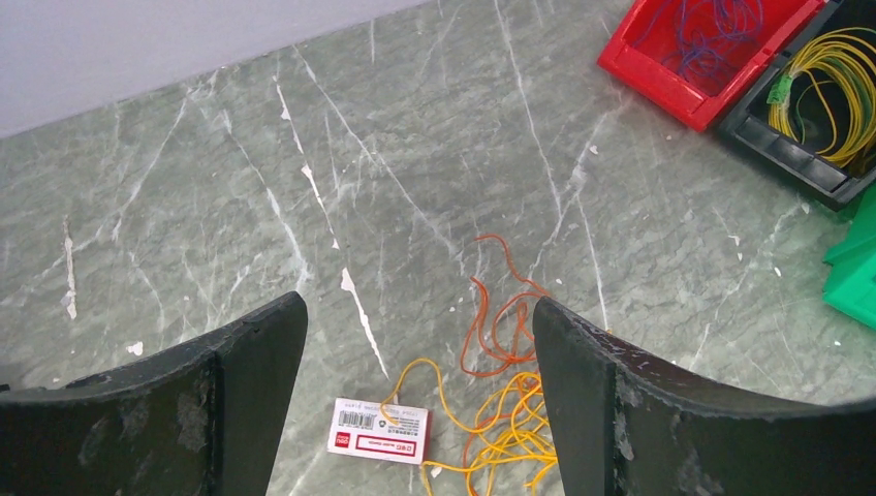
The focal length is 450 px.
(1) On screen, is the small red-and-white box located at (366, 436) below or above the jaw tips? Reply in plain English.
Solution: In the image, the small red-and-white box located at (366, 436) is below the jaw tips.
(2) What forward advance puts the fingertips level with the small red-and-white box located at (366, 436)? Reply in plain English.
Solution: Roughly 17 mm ahead of the tips.
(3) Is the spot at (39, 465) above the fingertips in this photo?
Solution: No.
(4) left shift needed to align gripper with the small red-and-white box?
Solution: Yes.
